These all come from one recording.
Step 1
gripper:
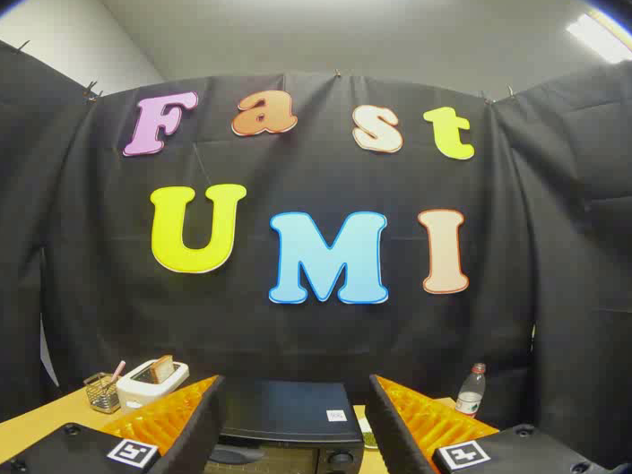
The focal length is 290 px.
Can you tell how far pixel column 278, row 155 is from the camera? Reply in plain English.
It's roughly 89.9 cm from the lens.

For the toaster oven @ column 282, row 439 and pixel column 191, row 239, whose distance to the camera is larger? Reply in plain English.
Pixel column 191, row 239 is farther.

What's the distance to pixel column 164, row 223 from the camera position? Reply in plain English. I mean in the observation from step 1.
81.6 cm, roughly.

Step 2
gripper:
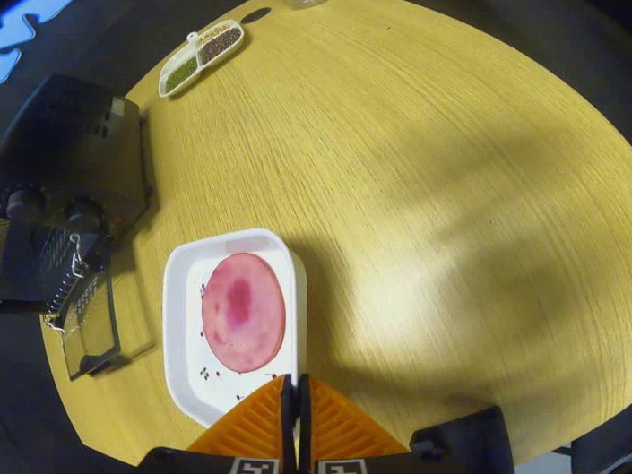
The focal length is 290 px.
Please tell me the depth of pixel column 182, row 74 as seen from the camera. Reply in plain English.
The camera is 33.2 cm from pixel column 182, row 74.

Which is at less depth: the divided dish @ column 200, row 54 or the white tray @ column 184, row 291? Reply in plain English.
The white tray, it seems.

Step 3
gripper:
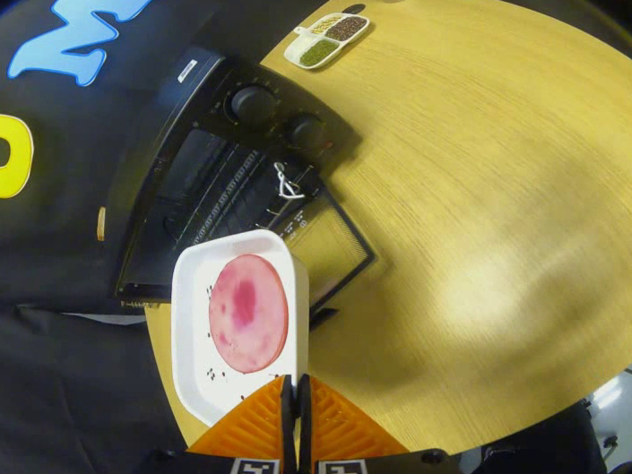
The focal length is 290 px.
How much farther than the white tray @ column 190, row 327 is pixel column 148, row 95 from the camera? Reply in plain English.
Pixel column 148, row 95 is farther by 28.8 cm.

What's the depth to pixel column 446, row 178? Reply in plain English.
It's roughly 24.3 cm from the lens.

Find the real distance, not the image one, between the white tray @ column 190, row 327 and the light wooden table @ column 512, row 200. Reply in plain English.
approx 29.7 cm

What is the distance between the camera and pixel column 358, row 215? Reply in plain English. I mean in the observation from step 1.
It's roughly 86.3 cm from the lens.

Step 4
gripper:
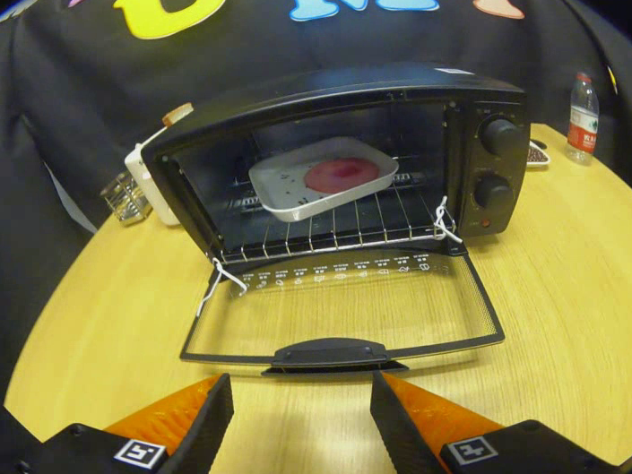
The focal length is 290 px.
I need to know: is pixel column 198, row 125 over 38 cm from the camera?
no

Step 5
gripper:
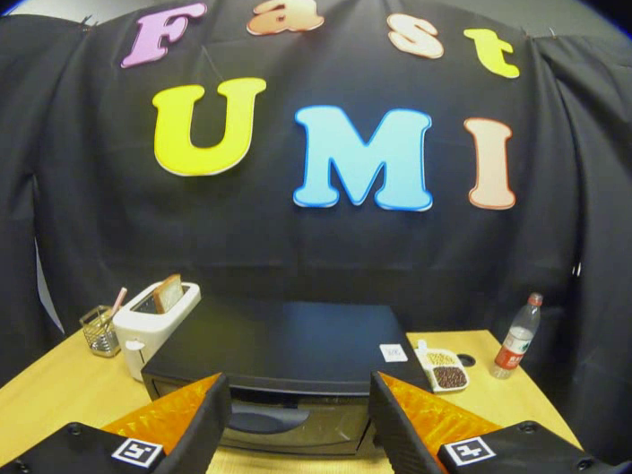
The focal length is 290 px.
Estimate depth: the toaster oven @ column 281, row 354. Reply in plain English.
The camera is 31.5 cm from the toaster oven @ column 281, row 354.

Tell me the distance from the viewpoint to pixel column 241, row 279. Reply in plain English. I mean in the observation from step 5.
74.6 cm, roughly.

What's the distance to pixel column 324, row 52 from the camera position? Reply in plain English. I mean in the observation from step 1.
It's roughly 188.0 cm from the lens.

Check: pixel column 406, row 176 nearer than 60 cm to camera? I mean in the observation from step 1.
no

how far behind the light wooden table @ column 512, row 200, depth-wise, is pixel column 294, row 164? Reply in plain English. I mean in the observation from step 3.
That's about 11.2 cm.

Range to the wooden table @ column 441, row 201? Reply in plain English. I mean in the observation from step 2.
Around 15.3 cm.

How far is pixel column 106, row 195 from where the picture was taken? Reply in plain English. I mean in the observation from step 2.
Depth: 23.3 cm.

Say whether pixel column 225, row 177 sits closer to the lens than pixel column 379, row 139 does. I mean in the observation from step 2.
no

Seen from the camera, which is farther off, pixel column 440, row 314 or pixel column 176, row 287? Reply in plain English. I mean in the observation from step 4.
Pixel column 176, row 287 is the farther one.

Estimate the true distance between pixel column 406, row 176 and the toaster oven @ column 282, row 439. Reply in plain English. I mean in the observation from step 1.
It comes to 89.0 cm.

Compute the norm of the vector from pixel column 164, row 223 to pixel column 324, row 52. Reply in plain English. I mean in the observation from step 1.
~207.3 cm

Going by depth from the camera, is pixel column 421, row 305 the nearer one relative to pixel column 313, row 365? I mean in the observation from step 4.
no

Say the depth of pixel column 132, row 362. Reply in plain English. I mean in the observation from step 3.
Estimated at 64.2 cm.

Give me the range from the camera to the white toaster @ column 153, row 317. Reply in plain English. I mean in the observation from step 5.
Around 39.5 cm.

